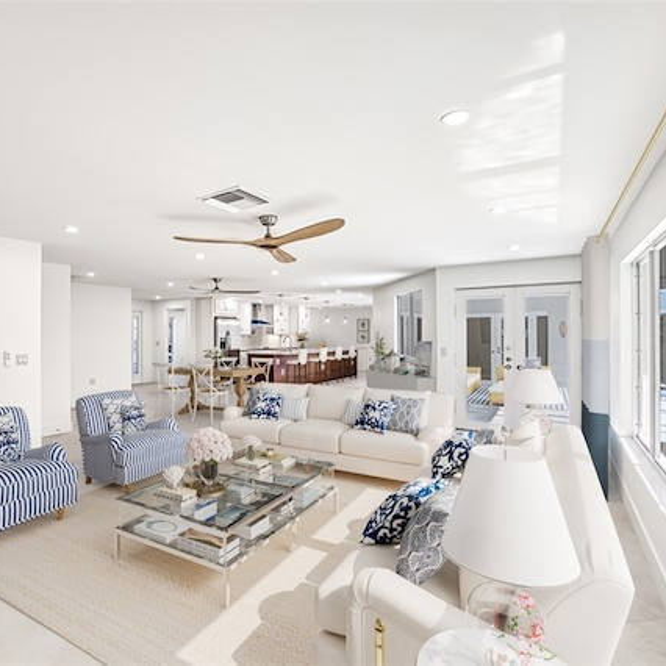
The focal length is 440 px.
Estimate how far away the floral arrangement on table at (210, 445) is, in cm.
314.6
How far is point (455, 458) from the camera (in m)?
2.964
